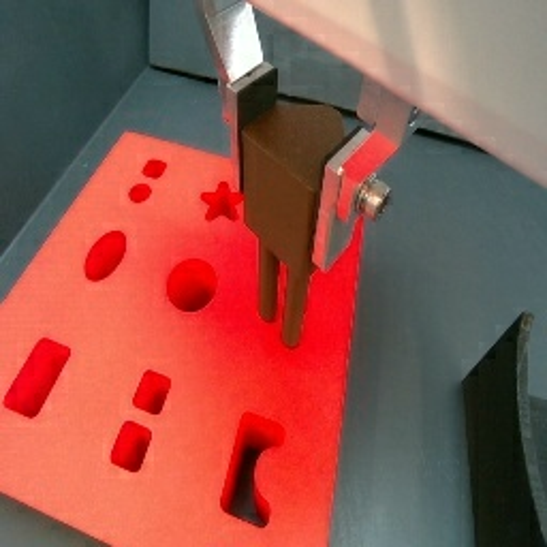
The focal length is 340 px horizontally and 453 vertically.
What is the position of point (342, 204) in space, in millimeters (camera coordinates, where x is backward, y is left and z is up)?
(-108, -24, 17)

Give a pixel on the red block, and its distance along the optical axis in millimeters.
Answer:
(129, 321), 219 millimeters

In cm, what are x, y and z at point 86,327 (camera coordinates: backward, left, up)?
(-21.6, 11.7, -2.5)

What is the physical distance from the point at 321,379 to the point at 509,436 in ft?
0.368

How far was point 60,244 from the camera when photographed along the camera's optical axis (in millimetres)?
248

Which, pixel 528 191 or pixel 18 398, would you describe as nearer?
pixel 18 398

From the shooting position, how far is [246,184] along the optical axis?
14.2 centimetres

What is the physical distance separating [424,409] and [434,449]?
0.073 feet

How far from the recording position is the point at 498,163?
1.296ft

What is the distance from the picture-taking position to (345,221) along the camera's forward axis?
0.119 metres

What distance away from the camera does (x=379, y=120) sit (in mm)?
95

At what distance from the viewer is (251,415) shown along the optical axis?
197mm

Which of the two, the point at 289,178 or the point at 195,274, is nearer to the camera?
the point at 289,178

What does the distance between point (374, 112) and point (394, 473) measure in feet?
0.650

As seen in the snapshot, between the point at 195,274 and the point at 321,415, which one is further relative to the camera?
the point at 195,274

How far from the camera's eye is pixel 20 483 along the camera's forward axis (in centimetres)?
17.2

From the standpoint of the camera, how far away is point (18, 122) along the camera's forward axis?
1.016ft

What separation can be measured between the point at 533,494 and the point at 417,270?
16.8 cm
